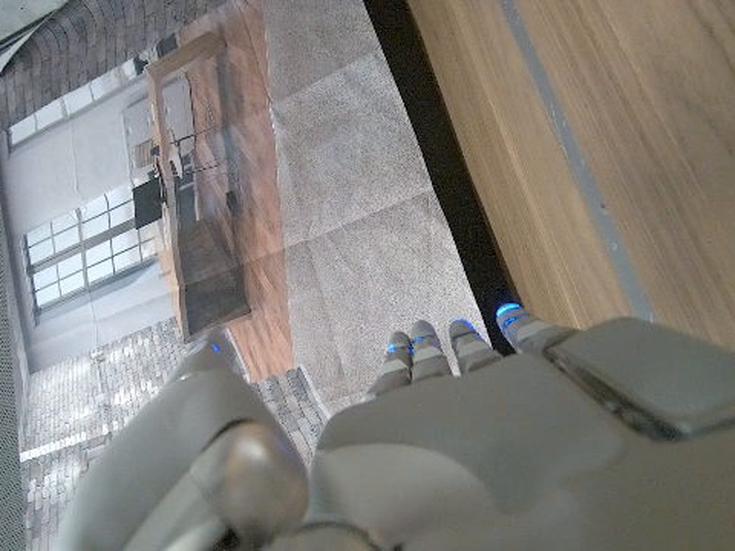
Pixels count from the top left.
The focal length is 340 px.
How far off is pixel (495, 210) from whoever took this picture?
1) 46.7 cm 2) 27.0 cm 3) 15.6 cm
1
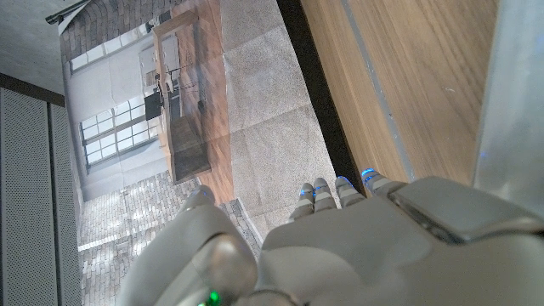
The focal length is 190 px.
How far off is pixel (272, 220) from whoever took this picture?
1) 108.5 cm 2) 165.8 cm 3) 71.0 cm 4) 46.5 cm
4
